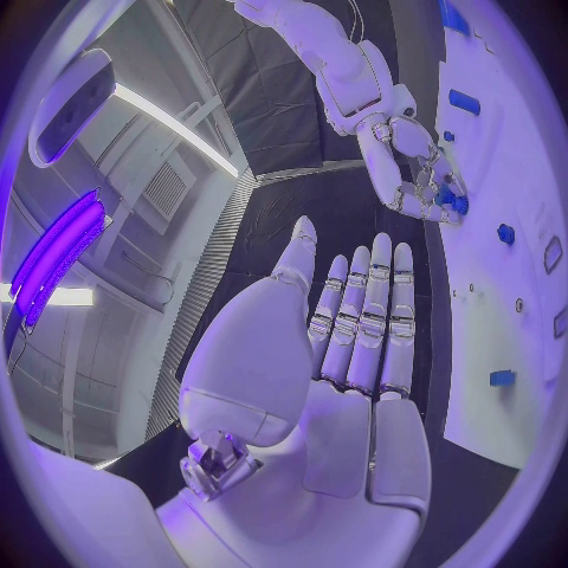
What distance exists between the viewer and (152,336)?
140.1 cm

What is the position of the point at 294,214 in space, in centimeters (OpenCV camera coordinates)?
(4.7, -41.1, 109.4)

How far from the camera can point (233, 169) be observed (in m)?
1.720

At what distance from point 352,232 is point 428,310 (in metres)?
0.510

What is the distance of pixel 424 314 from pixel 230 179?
2459 mm

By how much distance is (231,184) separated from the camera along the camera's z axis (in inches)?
78.15

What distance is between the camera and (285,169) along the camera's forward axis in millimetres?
1261

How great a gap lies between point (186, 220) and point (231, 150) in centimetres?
126.7

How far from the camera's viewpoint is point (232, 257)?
1.266 meters

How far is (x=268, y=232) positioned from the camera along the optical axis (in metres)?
1.157

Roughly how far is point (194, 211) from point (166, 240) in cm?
50.1

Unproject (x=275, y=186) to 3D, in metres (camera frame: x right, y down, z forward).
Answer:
(-0.114, -0.740, 1.361)

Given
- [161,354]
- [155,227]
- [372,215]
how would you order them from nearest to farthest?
[372,215] < [161,354] < [155,227]

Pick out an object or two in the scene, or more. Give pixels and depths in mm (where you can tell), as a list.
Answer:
- ribbed grey wall (195,295): 1371 mm
- glowing purple strip lamp (52,255)
- vent grille (160,188): 1486 mm
- long white ceiling light (180,127): 1010 mm

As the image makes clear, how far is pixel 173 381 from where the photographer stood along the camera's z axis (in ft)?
3.584

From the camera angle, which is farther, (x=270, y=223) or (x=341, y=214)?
(x=270, y=223)

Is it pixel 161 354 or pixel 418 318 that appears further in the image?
pixel 161 354

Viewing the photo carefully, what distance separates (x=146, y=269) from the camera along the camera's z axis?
5.029 ft
